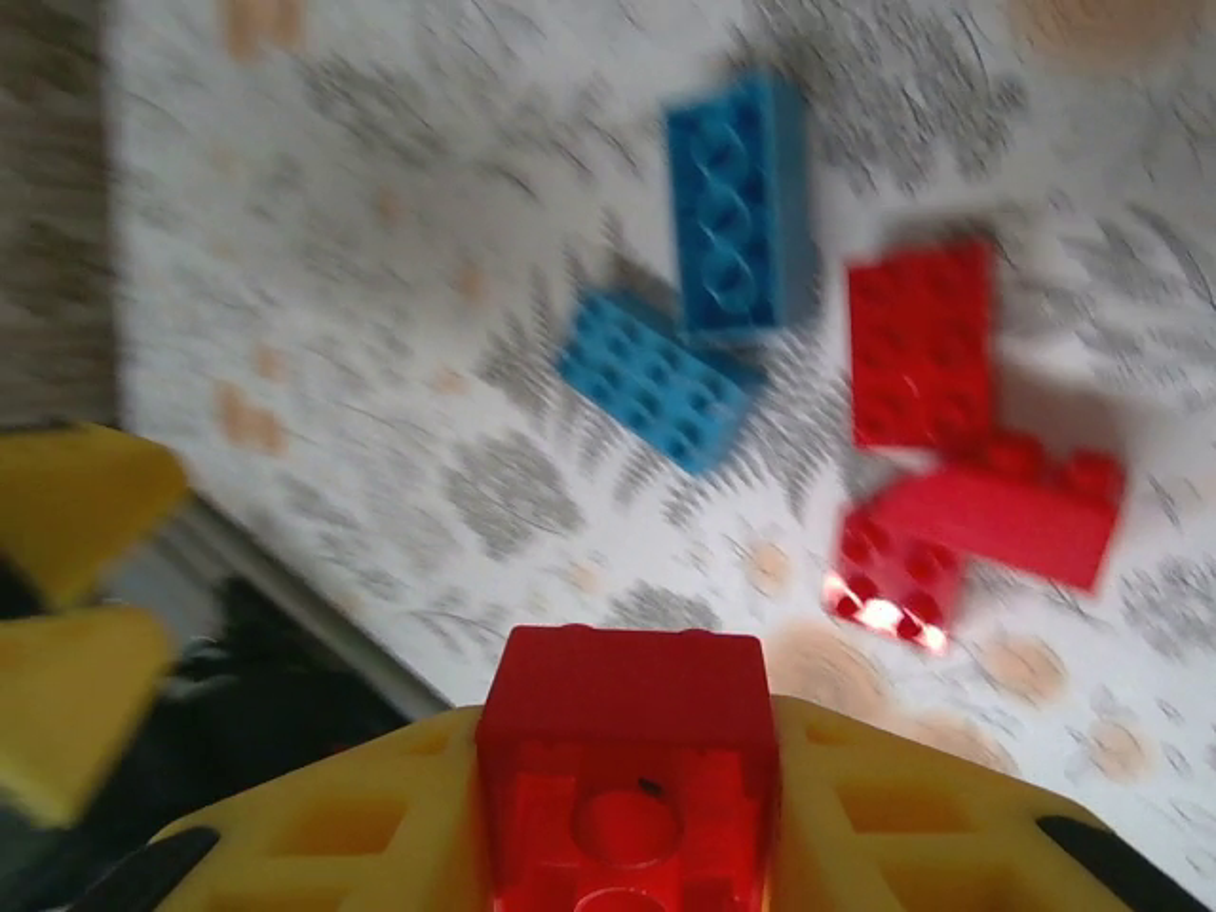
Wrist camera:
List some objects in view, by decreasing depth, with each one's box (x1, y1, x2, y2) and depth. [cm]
1. blue toy brick: [559, 291, 762, 475], 22.2 cm
2. blue toy brick: [667, 72, 817, 344], 18.9 cm

